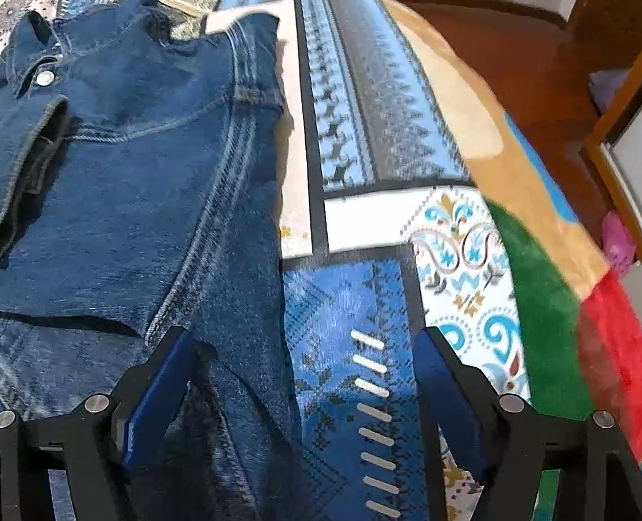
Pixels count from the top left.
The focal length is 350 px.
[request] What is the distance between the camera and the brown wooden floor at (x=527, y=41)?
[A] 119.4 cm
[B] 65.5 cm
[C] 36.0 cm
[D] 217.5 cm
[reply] A
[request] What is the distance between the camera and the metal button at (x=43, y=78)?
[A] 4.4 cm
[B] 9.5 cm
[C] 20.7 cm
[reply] C
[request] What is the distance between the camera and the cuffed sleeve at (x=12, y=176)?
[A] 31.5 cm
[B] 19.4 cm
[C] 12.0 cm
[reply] C
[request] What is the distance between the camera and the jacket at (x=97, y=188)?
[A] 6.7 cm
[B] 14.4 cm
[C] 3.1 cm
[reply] B
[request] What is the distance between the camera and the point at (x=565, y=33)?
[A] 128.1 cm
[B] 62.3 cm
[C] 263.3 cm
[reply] A
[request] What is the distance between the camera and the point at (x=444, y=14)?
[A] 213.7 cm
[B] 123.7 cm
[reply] B
